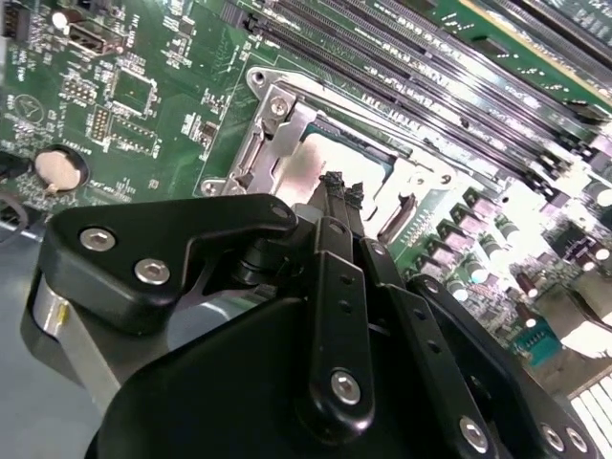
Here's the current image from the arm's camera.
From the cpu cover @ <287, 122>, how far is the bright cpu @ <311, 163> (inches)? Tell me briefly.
Approximately 0.8 inches.
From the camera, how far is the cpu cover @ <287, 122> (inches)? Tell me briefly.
About 6.2 inches from the camera.
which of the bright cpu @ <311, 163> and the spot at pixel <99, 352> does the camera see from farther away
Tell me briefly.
The farther one is the bright cpu @ <311, 163>.
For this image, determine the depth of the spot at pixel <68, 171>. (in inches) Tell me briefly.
The spot at pixel <68, 171> sits about 6.8 inches away.
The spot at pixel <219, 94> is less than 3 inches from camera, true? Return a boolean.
False
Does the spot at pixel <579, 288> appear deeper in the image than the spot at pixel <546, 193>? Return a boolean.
True
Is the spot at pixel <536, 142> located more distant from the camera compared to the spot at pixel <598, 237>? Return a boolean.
False
